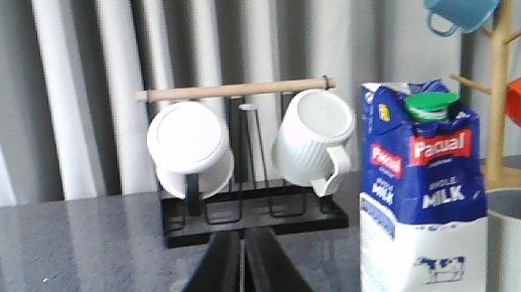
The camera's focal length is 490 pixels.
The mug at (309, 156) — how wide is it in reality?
8.2 cm
